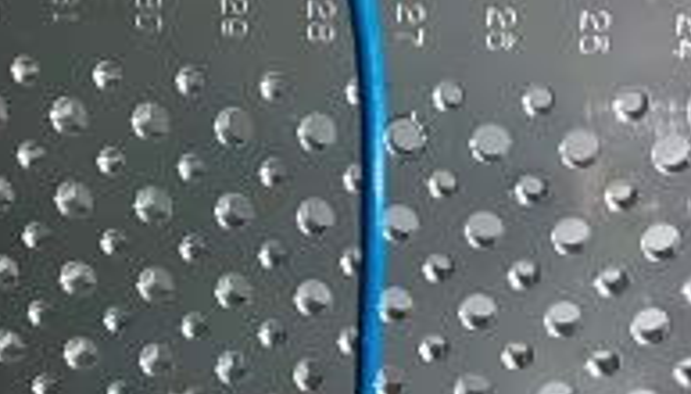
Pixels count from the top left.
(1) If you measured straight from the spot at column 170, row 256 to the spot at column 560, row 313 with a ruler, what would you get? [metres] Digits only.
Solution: 0.095
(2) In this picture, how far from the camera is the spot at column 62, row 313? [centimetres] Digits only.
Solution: 27.2
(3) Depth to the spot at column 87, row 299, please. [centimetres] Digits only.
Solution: 27.0
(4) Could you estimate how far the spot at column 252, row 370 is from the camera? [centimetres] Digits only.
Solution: 26.6
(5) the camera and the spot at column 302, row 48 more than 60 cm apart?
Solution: No
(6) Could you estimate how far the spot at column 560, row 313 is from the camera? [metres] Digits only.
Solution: 0.251
